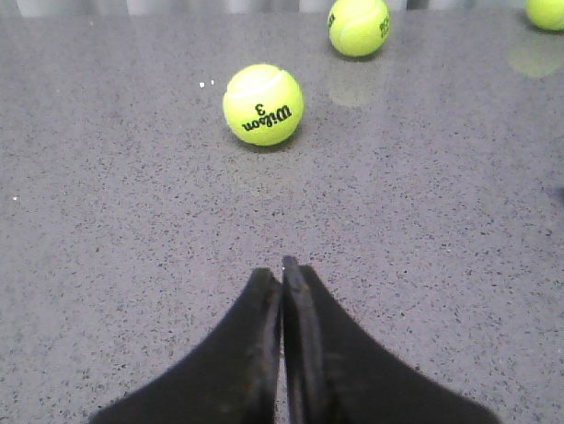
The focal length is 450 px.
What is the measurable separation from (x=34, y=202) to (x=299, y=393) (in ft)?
1.129

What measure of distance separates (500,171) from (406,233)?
0.108 meters

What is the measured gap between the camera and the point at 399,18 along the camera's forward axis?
0.577 metres

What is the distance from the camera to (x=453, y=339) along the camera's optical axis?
0.270 metres

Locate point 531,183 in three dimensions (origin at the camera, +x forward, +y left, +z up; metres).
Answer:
(0.357, -0.196, 0.022)

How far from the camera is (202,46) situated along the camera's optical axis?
0.541m

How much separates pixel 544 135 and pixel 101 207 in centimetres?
37.9

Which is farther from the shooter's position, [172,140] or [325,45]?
[325,45]

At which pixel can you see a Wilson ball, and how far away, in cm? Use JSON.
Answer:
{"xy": [261, 105], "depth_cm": 35.7}

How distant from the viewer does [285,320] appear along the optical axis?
0.108m

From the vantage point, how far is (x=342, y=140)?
404 millimetres

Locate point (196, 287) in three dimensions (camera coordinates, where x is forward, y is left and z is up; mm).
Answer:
(300, 56, -49)

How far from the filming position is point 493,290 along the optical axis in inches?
11.48

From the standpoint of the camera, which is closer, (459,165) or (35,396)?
(35,396)

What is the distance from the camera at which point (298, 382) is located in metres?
0.085

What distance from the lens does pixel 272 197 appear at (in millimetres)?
356

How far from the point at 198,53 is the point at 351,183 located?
0.279 metres

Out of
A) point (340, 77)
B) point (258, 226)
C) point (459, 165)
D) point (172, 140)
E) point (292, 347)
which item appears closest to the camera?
point (292, 347)
